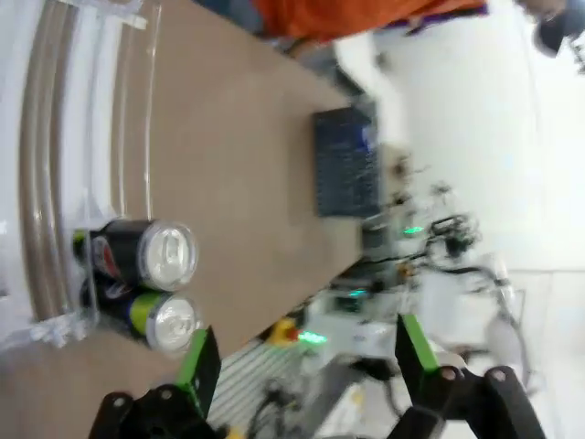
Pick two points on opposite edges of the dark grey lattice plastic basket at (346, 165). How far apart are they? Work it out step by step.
Real size ≈ 27.8 cm
Edge pixels: (344, 108), (349, 217)
Apparent size = √((349 − 344)² + (217 − 108)²) = 109 px
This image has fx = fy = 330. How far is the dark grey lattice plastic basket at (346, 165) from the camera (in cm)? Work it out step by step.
Depth = focal length × real size / apparent size = 330 × 27.8 / 109 = 84.2 cm
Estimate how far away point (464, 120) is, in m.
3.663
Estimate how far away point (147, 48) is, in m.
0.358
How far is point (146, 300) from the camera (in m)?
0.246
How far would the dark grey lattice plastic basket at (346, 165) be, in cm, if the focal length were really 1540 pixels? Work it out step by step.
Depth = focal length × real size / apparent size = 1540 × 27.8 / 109 = 392.8 cm
